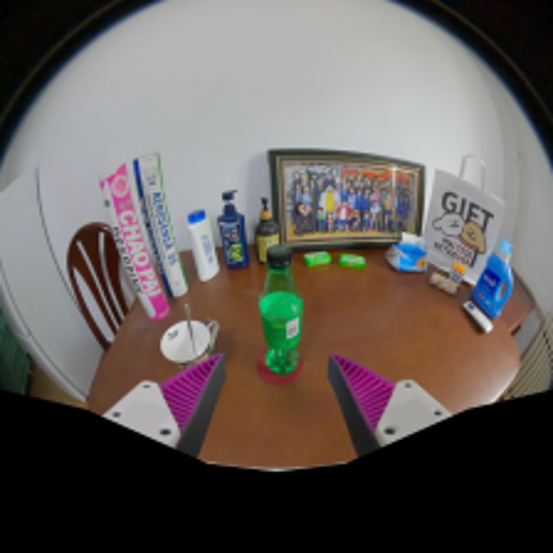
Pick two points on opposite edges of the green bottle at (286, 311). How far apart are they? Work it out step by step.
Actual size: about 5.5 cm
Endpoints: (260, 311), (302, 311)
Size in pixels = 302 - 260 = 42 px
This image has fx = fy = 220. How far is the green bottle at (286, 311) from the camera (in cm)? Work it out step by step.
Depth = focal length * actual size / size in pixels = 220 * 5.5 / 42 = 28.8 cm
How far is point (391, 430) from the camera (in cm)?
6.0
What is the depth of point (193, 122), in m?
0.542
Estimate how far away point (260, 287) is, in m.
0.602
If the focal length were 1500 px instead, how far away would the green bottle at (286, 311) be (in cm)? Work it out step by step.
Depth = focal length * actual size / size in pixels = 1500 * 5.5 / 42 = 196.4 cm
